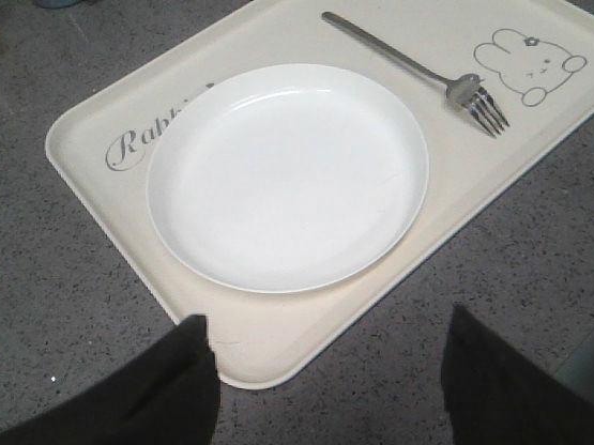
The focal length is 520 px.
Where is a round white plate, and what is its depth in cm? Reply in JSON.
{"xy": [289, 175], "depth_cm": 35.8}
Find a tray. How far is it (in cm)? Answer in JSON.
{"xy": [265, 336], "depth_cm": 30.3}
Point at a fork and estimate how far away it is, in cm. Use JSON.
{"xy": [466, 93], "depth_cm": 37.8}
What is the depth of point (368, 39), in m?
0.42
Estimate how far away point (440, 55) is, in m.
0.41
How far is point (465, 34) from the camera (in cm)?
41.7
